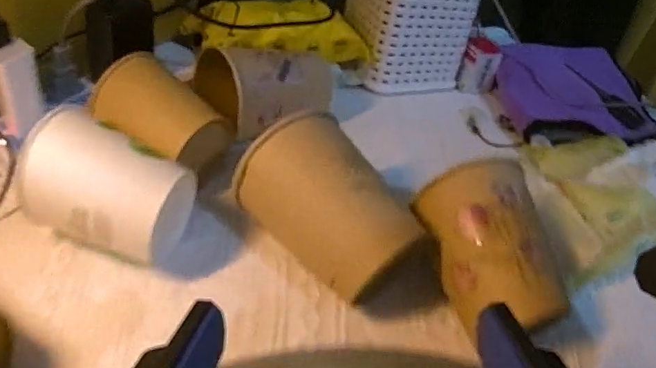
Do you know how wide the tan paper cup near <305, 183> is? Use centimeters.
For the tan paper cup near <305, 183>, the width is 5.8cm.

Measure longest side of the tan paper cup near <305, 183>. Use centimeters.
The real-world length of the tan paper cup near <305, 183> comes to approximately 8.6cm.

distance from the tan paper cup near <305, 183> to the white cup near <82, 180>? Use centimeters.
A string stretched from the tan paper cup near <305, 183> to the white cup near <82, 180> would measure 10.8cm.

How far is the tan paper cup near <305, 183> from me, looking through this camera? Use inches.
Relative to the camera, the tan paper cup near <305, 183> sits at a depth of 7.6in.

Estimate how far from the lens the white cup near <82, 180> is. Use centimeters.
In camera coordinates, the white cup near <82, 180> has a depth of 17.2cm.

